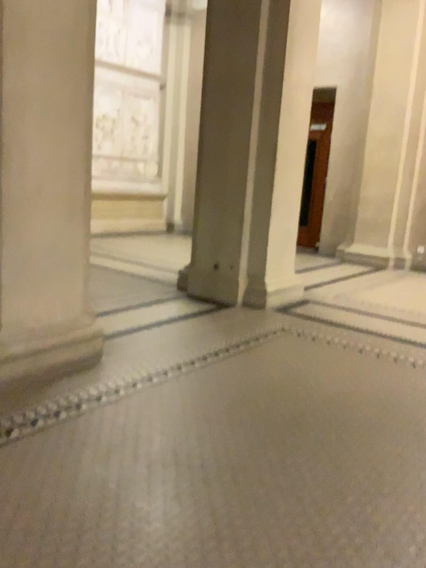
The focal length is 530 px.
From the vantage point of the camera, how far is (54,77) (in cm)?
281

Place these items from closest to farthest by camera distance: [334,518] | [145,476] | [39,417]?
[334,518] < [145,476] < [39,417]

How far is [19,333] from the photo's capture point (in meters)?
2.96

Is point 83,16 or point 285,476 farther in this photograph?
point 83,16

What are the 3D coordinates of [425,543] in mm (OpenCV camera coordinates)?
(707, 860, 1773)

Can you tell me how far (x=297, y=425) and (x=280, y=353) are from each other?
0.99m

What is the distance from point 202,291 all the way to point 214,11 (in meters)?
2.55

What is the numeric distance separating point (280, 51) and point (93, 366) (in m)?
3.12

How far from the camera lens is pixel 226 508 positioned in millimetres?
1873

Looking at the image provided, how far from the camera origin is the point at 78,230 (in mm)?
3147

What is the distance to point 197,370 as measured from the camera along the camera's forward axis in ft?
10.2

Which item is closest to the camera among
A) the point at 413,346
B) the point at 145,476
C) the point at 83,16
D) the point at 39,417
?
the point at 145,476

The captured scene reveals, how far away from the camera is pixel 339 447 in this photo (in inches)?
92.7

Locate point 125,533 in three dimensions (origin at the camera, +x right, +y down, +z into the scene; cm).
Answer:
(-28, 79, 172)

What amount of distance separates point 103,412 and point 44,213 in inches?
45.8

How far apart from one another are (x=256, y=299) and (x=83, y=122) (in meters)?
2.38

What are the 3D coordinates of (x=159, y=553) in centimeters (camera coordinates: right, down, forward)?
(-16, 82, 164)

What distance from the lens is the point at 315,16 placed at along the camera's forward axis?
4742 mm

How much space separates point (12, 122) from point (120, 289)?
233cm

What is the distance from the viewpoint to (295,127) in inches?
190

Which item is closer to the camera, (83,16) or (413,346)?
(83,16)

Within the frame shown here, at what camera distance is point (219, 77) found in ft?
15.6

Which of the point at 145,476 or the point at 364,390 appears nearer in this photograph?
the point at 145,476
